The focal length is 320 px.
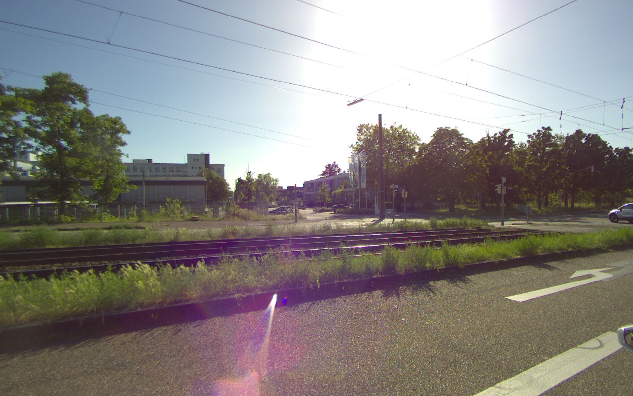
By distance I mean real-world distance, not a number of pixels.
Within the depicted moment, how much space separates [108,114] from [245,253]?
2327 cm

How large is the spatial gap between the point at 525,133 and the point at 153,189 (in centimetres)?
5939

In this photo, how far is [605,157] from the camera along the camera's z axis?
64730 mm

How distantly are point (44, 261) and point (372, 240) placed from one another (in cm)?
933

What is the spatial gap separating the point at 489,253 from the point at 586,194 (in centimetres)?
7635

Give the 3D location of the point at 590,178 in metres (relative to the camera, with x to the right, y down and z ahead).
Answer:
(50.50, -3.94, 60.37)

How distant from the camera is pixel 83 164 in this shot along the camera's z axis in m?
25.2

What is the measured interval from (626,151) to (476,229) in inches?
3248

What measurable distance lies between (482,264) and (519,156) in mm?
49041

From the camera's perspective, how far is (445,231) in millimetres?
15057

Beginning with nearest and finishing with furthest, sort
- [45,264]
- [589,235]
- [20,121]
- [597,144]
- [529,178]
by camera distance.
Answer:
[45,264] < [589,235] < [20,121] < [529,178] < [597,144]

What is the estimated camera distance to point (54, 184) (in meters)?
22.0

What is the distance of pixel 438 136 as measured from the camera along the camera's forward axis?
49209 millimetres

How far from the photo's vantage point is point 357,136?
219 feet

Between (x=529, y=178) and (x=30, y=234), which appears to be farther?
(x=529, y=178)

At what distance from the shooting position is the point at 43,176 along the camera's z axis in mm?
22357

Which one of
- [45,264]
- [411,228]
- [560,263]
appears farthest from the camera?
[411,228]

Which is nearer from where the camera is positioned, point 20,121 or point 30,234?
point 30,234

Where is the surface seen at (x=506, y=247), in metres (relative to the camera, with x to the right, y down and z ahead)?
(4.97, 1.18, 8.62)

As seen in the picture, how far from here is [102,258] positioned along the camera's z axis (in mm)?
7941

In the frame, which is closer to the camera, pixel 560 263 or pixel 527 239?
pixel 560 263

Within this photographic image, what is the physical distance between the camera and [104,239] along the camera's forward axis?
408 inches

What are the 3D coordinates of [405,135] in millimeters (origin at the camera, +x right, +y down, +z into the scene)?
(16753, -12124, 62967)
